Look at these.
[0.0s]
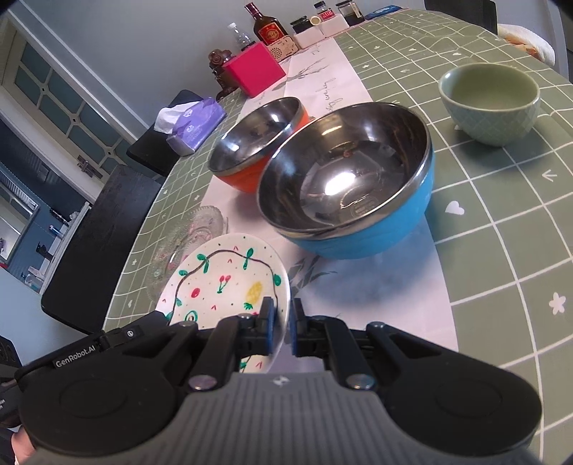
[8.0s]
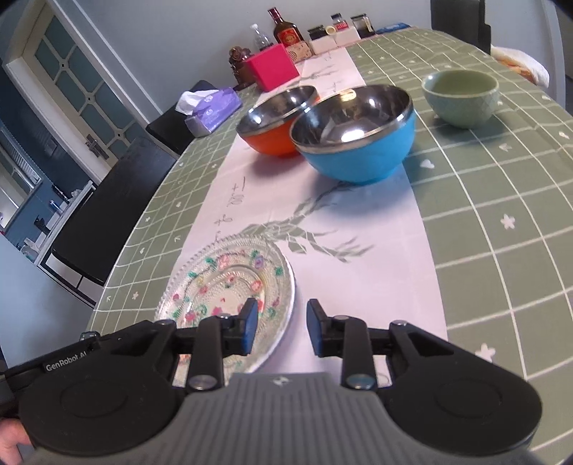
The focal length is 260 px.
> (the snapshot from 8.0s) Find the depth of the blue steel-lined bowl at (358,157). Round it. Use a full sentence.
The camera's distance to the blue steel-lined bowl at (358,157) comes out to 21 centimeters.
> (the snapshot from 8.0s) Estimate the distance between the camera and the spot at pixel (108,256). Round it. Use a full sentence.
The distance between the lens and the spot at pixel (108,256) is 47 centimeters.
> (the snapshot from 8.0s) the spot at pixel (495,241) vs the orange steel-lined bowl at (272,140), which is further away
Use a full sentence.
Of the spot at pixel (495,241) and the orange steel-lined bowl at (272,140), the one farther from the camera is the orange steel-lined bowl at (272,140).
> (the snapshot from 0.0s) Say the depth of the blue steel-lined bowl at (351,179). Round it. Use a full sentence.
From where the picture was taken, the blue steel-lined bowl at (351,179) is about 20 centimeters away.
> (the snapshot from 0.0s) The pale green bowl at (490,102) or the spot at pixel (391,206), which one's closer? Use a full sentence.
Depth-wise, of the spot at pixel (391,206) and the pale green bowl at (490,102), the nearer is the spot at pixel (391,206).
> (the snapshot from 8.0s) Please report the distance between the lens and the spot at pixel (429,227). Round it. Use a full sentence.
The camera is separated from the spot at pixel (429,227) by 20 centimeters.
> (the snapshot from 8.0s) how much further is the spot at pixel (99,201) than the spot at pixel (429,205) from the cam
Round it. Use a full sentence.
Relative to the spot at pixel (429,205), the spot at pixel (99,201) is further back by 31 centimeters.
